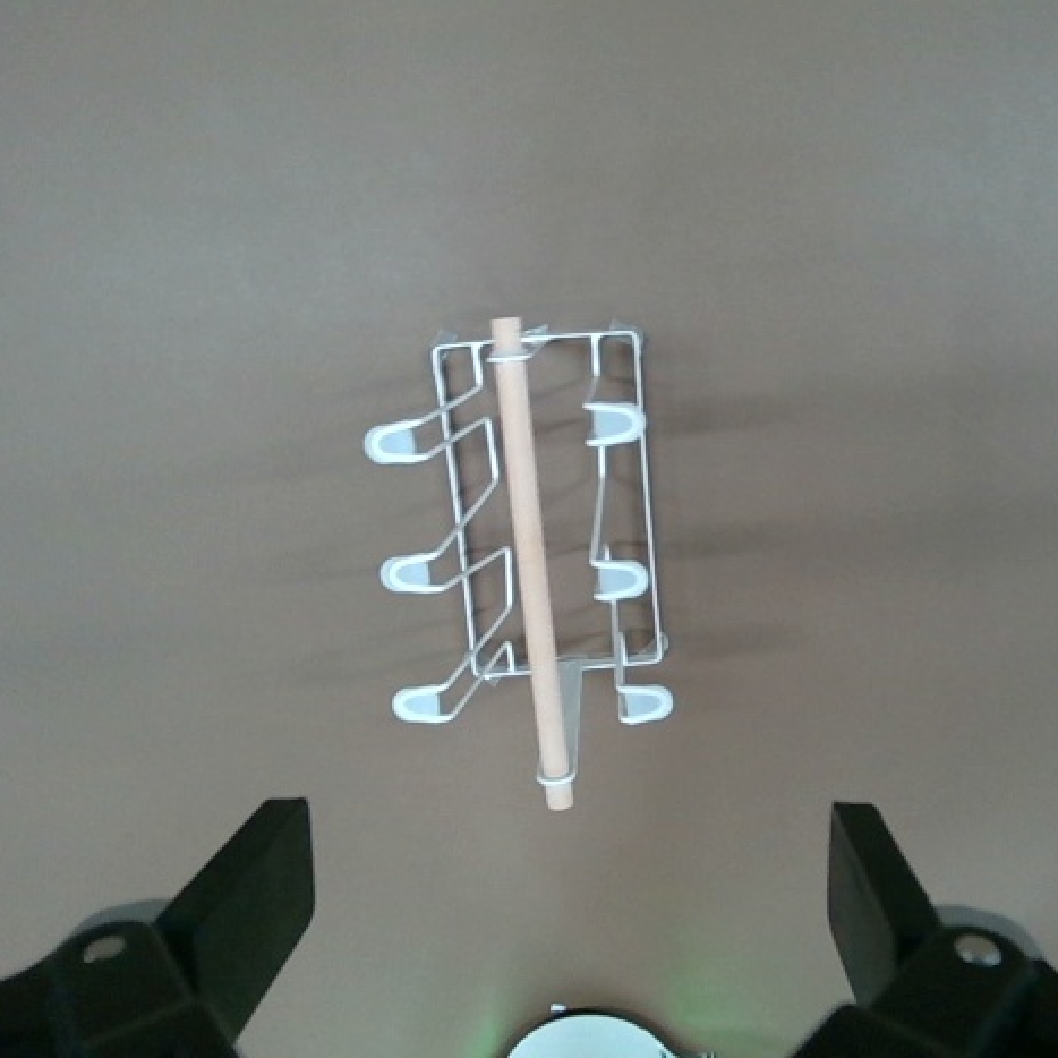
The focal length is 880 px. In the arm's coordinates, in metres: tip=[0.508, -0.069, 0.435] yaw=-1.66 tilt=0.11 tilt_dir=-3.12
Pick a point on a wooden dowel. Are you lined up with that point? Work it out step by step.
Wooden dowel: pixel (515, 413)
Where the gripper would land: (602, 492)
Gap right in the picture ≈ -0.037 m
Gap up in the picture ≈ 0.065 m
Picture right, in the arm's axes = (cos(yaw), sin(yaw)) = (cos(-1.66), sin(-1.66)) = (-0.089, -0.996)
Picture up, in the arm's axes = (-sin(yaw), cos(yaw)) = (0.996, -0.089)
Move = gap right × picture right + gap up × picture up = -0.037 × (-0.089, -0.996) + 0.065 × (0.996, -0.089) = (0.068, 0.031) m
Goal = tip + move = (0.508, -0.069) + (0.068, 0.031) = (0.576, -0.038) m
Distance to move = √(0.068² + 0.031²) = 0.075 m
Lined up (within 0.02 m)? 0.075 ≥ 0.02, so no
